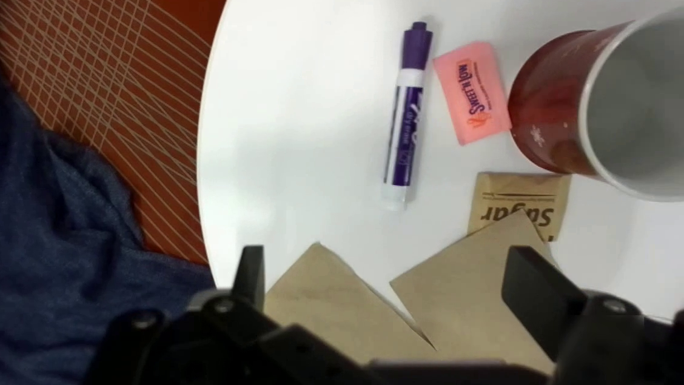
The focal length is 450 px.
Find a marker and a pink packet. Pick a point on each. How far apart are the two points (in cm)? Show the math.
Marker: pixel (407, 117), depth ≈ 30.1 cm
Pink packet: pixel (473, 92), depth ≈ 29.7 cm
Gap across the image ≈ 4.6 cm
Depth gap = 30.1 - 29.7 = 0.4 cm
Straight-line distance = sqrt(gap across the image^2 + depth gap^2) = sqrt(4.6^2 + 0.4^2) = 4.6 cm
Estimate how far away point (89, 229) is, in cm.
59.6
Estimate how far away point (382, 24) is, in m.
0.29
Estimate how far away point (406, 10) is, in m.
0.29
